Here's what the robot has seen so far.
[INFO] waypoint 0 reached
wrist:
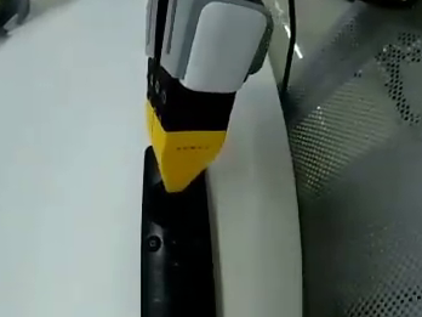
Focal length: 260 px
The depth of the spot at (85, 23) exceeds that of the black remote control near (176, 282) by 203 mm.
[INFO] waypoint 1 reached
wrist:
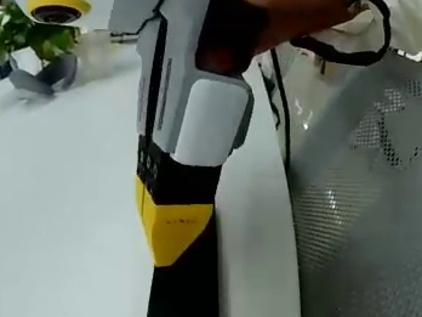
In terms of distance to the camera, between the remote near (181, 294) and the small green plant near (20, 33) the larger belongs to the small green plant.
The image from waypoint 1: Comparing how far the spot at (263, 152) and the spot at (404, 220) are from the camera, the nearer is the spot at (404, 220).
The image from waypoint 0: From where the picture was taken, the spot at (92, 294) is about 119 mm away.
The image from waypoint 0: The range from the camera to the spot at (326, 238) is 150 mm.
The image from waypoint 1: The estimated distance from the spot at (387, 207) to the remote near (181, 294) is 142 mm.
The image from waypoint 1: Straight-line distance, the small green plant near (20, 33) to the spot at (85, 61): 195 mm.
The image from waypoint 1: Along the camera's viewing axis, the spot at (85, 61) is 561 mm out.
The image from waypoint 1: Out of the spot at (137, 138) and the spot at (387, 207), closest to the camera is the spot at (387, 207).
